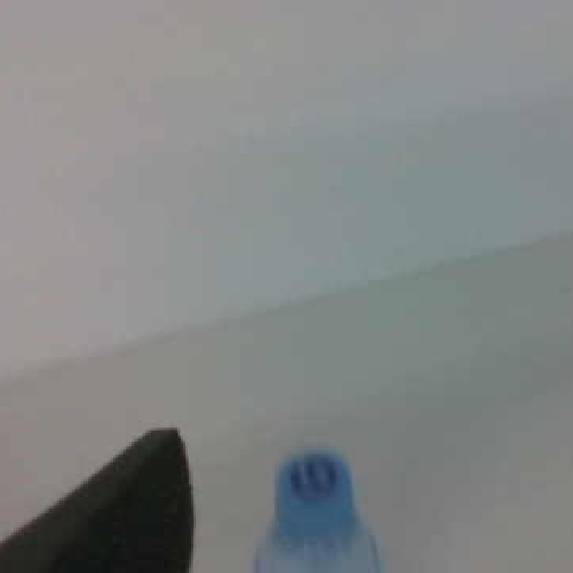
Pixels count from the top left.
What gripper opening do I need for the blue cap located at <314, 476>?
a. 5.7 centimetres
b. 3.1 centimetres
b. 3.1 centimetres
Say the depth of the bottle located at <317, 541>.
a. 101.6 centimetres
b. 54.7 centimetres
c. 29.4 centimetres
c. 29.4 centimetres
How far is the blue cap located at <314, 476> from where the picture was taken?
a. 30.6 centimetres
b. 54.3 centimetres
a. 30.6 centimetres
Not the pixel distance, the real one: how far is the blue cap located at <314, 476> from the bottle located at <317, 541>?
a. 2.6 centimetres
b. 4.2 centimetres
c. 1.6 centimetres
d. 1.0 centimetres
a. 2.6 centimetres
